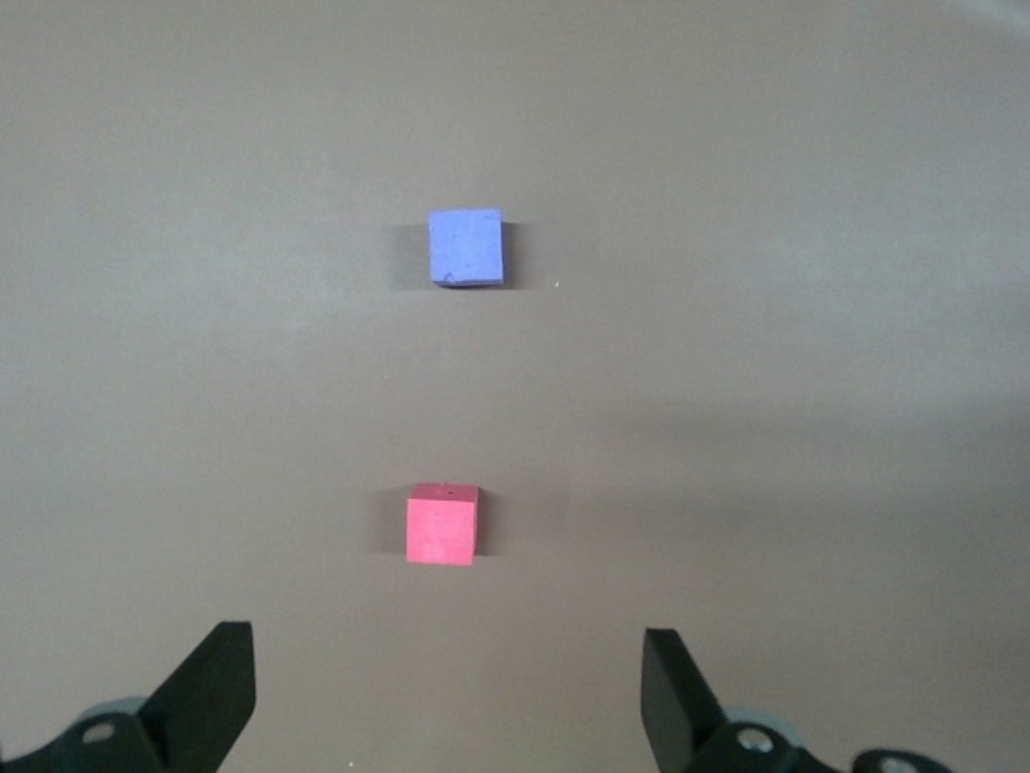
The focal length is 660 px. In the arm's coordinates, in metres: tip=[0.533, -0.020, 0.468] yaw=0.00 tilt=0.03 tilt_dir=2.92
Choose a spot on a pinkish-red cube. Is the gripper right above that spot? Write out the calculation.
Pinkish-red cube: pixel (441, 509)
Spot straight below the gripper: (494, 440)
Gap right in the image ≈ -0.046 m
Gap up in the image ≈ -0.054 m
Image right, in the arm's axes = (cos(yaw), sin(yaw)) = (cos(0.00), sin(0.00)) = (1.000, 0.000)
Image up, in the arm's axes = (-sin(yaw), cos(yaw)) = (0.000, 1.000)
Move = gap right × image right + gap up × image up = -0.046 × (1.000, 0.000) + (-0.054) × (0.000, 1.000) = (-0.046, -0.054) m
New position = tip + move = (0.533, -0.020) + (-0.046, -0.054) = (0.487, -0.074) m
Length of the move = √((-0.046)² + (-0.054)²) = 0.071 m
Lined up (within 0.02 m)? 0.071 ≥ 0.02, so no
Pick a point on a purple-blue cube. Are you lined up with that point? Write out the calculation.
Purple-blue cube: pixel (463, 237)
Spot straight below the gripper: (494, 440)
Gap right in the image ≈ -0.020 m
Gap up in the image ≈ 0.180 m
Image right, in the arm's axes = (cos(yaw), sin(yaw)) = (cos(0.00), sin(0.00)) = (1.000, 0.000)
Image up, in the arm's axes = (-sin(yaw), cos(yaw)) = (0.000, 1.000)
Move = gap right × image right + gap up × image up = -0.020 × (1.000, 0.000) + 0.180 × (0.000, 1.000) = (-0.020, 0.180) m
New position = tip + move = (0.533, -0.020) + (-0.020, 0.180) = (0.513, 0.160) m
Length of the move = √((-0.020)² + 0.180²) = 0.181 m
Lined up (within 0.02 m)? 0.181 ≥ 0.02, so no
